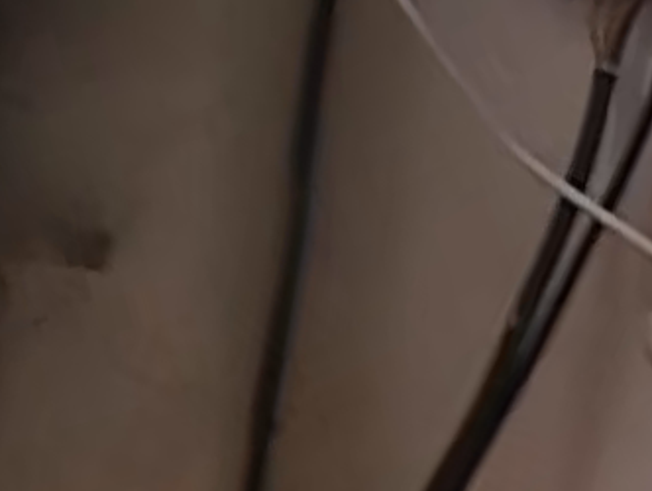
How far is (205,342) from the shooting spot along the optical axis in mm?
859

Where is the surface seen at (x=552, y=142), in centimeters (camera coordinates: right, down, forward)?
(15.2, -6.9, 87.3)

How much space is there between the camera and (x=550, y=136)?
0.873m

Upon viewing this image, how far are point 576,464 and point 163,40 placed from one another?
16.21 inches

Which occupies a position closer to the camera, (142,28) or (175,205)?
(175,205)

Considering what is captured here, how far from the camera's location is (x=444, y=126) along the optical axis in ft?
3.253

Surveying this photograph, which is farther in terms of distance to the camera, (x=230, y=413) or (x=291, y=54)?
(x=291, y=54)

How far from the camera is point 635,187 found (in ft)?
2.859

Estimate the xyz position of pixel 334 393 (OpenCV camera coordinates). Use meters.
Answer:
(0.007, 0.109, 0.985)

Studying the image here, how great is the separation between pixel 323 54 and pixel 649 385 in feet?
1.052

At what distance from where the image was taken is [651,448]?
89.6cm

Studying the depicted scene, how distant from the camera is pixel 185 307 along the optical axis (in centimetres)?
83.2

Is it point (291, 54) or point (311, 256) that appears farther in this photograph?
point (291, 54)

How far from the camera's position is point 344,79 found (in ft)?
3.023

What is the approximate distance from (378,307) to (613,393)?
0.625 ft

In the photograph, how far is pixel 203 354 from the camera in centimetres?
85.9

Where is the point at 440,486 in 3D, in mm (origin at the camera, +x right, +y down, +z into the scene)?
(70, 146, 807)

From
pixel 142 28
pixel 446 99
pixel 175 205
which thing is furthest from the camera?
pixel 446 99

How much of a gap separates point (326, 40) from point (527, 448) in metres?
0.314

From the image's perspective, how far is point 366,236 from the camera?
0.975 metres

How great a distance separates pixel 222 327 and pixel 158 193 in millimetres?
133

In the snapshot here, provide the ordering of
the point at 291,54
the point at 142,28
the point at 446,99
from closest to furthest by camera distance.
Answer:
the point at 142,28
the point at 446,99
the point at 291,54

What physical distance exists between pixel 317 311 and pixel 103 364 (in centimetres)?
24.5
